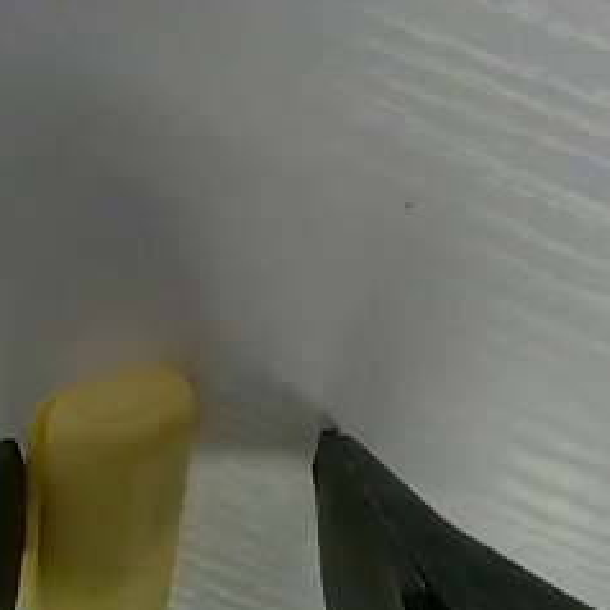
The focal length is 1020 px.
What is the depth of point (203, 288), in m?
0.14
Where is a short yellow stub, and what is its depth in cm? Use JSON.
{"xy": [111, 442], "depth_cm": 13.5}
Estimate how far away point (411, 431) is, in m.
0.15
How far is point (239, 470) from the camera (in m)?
0.15
